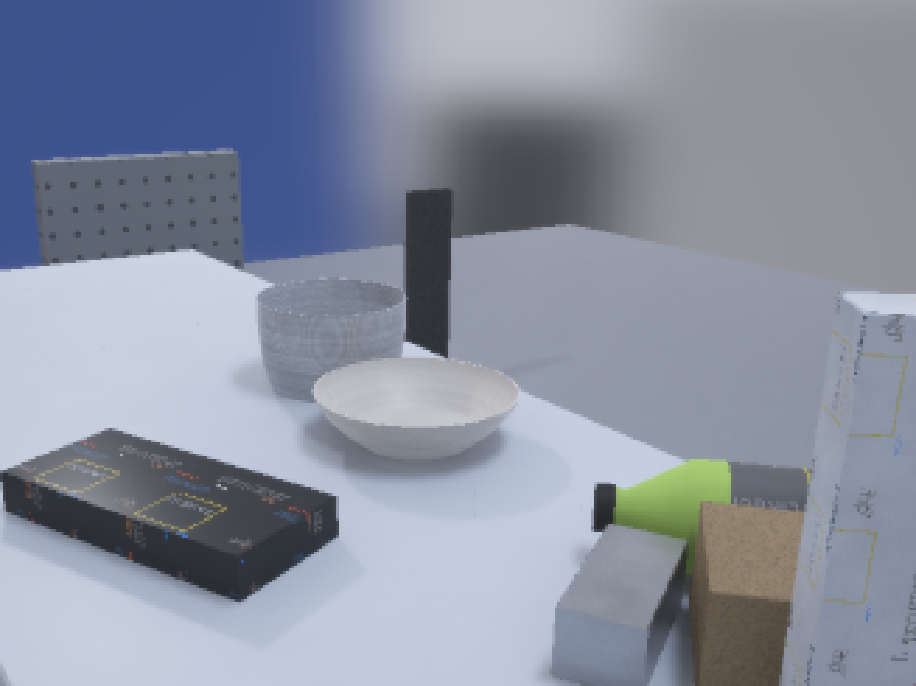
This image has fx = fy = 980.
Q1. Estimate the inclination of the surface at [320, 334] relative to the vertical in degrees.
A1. approx. 2 degrees

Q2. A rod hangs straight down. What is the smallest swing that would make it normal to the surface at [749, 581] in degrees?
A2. approx. 1 degree

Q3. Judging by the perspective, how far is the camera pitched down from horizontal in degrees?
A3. approx. 17 degrees

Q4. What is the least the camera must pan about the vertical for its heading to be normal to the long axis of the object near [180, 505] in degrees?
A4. approx. 30 degrees

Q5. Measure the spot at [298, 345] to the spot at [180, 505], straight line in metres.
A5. approx. 0.266 meters

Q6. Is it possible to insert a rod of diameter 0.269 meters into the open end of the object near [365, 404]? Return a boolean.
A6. false

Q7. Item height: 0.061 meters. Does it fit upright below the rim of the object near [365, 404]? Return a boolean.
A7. false

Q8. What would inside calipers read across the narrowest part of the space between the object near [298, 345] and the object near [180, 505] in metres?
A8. approx. 0.179 meters

